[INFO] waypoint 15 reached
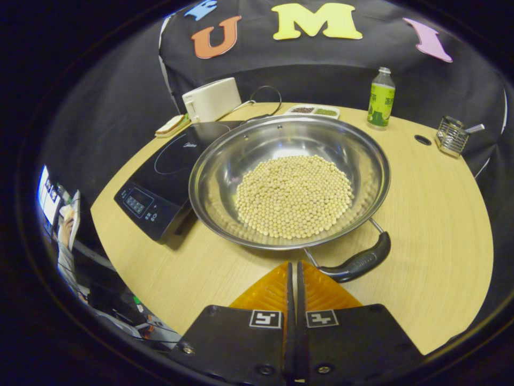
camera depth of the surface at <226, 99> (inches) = 22.4
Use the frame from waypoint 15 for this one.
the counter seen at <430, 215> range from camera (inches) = 6.6
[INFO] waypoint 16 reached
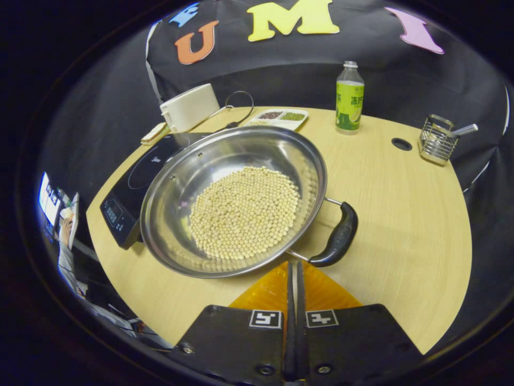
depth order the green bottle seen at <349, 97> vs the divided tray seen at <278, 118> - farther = divided tray
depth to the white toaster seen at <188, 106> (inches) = 20.7
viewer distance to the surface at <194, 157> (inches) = 11.8
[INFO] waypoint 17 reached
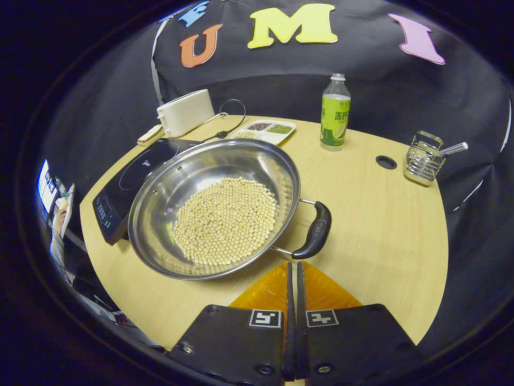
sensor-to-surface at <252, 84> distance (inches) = 22.8
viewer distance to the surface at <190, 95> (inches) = 21.1
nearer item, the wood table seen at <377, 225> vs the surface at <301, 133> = wood table seen at <377, 225>
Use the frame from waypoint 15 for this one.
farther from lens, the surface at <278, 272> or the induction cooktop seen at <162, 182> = induction cooktop seen at <162, 182>
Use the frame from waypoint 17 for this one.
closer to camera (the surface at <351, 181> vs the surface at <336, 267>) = surface at <336, 267>
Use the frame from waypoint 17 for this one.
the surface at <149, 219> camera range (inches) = 9.7
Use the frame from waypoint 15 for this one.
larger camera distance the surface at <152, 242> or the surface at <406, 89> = surface at <406, 89>
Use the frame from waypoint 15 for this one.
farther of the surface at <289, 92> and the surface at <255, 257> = surface at <289, 92>
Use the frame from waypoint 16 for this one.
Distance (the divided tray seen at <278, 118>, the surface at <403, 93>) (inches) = 18.3
